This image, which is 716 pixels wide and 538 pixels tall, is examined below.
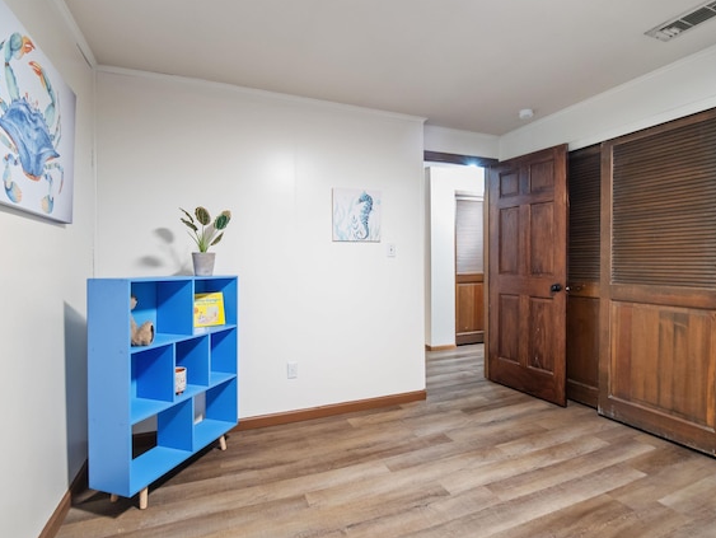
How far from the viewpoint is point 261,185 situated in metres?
2.76

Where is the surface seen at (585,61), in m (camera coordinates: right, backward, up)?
(1.42, -2.31, 1.29)

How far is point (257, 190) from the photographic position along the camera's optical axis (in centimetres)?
275

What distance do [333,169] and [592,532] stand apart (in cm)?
264

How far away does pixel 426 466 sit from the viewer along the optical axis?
7.27 ft

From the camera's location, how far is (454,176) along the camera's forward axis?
5.34 metres

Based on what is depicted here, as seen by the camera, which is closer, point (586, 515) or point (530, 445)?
point (586, 515)

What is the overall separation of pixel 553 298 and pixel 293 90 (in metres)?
2.62

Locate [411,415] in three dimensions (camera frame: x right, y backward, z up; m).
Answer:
(0.42, -2.97, -1.15)

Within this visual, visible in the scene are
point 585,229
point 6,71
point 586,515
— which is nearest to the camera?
point 6,71

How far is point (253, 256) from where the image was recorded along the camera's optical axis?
9.00 ft

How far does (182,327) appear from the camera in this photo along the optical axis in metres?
2.21

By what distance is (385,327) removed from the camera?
3180 millimetres

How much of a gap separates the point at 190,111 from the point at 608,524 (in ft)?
10.8

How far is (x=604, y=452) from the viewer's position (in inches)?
92.0

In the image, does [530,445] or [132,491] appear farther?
[530,445]

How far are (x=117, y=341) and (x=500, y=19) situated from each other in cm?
244

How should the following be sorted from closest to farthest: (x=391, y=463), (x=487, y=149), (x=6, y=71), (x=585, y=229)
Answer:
(x=6, y=71) → (x=391, y=463) → (x=585, y=229) → (x=487, y=149)

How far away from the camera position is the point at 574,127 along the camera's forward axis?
303 cm

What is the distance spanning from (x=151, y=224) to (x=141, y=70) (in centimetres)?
99

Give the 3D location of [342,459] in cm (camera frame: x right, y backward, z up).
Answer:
(-9, -230, -115)

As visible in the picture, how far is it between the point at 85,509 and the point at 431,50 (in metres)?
3.00
